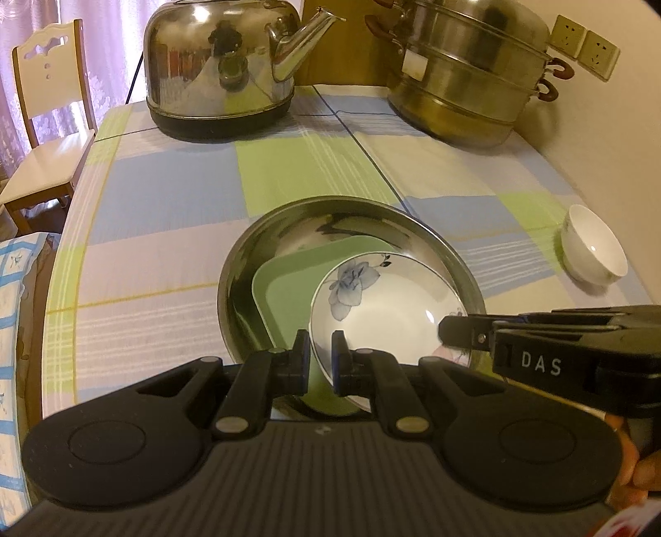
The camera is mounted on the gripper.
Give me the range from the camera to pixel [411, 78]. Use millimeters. about 410 millimeters
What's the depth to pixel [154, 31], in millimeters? about 251 millimeters
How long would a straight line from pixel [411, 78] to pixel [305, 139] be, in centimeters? about 20 centimeters
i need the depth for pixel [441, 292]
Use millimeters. about 186 millimeters
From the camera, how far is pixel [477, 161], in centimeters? about 44 centimeters
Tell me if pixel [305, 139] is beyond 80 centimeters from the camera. no
